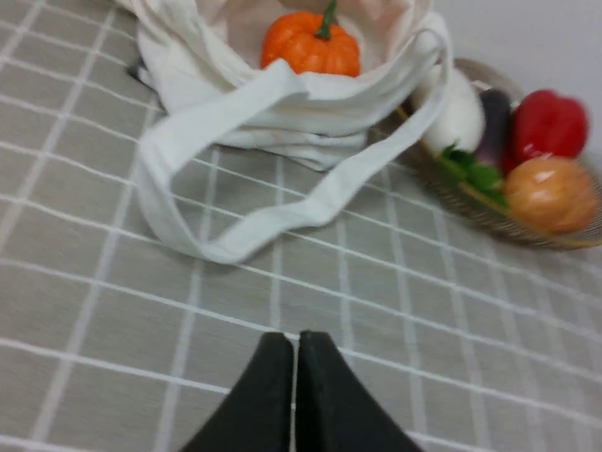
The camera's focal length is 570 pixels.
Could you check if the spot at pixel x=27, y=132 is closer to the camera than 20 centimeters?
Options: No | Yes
No
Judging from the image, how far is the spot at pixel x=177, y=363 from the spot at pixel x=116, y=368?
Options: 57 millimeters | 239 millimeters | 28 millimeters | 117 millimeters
28 millimeters
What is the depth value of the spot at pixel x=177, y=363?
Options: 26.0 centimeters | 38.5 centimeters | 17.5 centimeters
26.0 centimeters
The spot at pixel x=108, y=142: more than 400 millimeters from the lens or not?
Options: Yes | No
No
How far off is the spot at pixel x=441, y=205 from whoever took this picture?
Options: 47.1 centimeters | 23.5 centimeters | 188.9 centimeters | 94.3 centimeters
47.1 centimeters
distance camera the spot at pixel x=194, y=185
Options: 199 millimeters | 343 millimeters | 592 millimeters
343 millimeters
